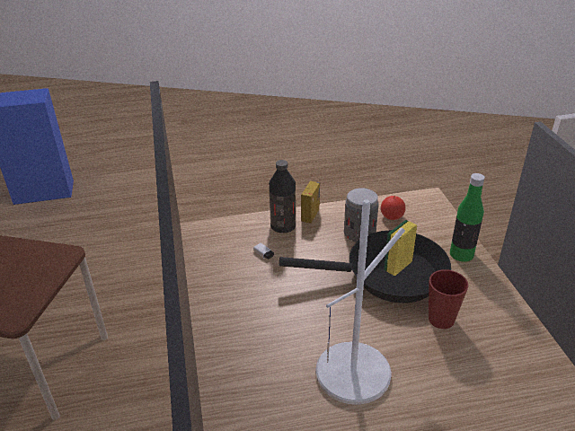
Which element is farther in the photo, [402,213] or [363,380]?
[402,213]

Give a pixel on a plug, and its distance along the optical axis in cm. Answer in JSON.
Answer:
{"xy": [263, 250], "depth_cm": 149.2}

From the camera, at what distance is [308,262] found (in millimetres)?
1383

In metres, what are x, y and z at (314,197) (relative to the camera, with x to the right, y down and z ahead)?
(0.071, -0.047, 1.579)

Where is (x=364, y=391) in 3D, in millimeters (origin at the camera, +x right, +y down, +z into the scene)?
(149, 340, 1148)

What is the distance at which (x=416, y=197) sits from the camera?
66.77 inches

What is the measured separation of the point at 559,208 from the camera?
1630 mm

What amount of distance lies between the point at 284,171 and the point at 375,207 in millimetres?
245

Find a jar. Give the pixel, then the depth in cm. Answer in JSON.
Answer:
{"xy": [356, 212], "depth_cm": 147.7}

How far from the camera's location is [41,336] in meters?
2.424

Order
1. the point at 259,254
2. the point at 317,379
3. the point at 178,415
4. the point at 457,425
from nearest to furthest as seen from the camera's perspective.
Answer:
the point at 178,415
the point at 457,425
the point at 317,379
the point at 259,254

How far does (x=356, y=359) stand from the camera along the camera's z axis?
1164mm

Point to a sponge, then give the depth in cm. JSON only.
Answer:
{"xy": [401, 248], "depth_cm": 111.8}

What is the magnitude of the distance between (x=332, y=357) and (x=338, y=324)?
107mm

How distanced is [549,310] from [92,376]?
1630 millimetres

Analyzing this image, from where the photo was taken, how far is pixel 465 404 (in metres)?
1.136

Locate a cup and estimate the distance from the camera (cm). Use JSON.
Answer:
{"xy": [444, 303], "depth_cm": 123.7}

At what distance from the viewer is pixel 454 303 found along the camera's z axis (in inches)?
48.59

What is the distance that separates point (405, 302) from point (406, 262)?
216 millimetres

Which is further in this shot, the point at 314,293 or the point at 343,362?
the point at 314,293

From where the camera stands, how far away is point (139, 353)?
2344 mm
